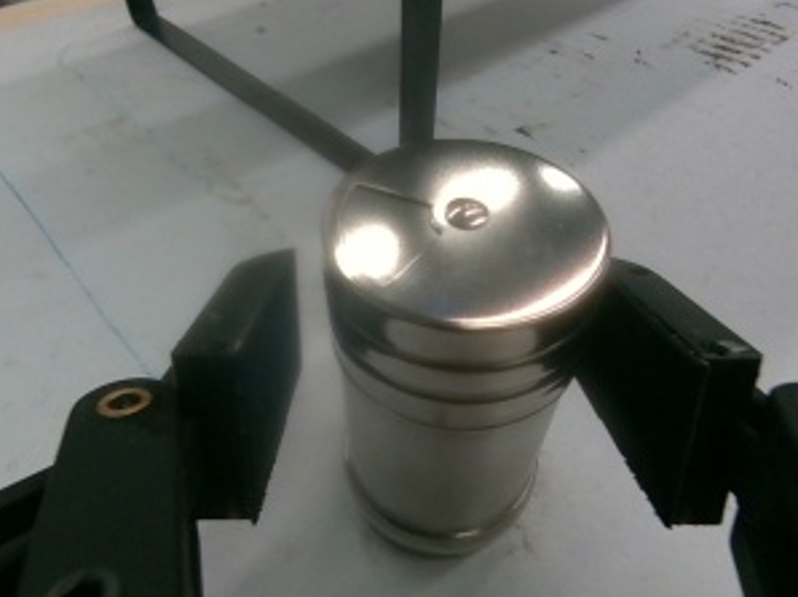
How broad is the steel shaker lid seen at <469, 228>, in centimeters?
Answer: 3 centimeters
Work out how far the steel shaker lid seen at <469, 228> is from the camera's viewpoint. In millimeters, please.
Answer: 71 millimeters
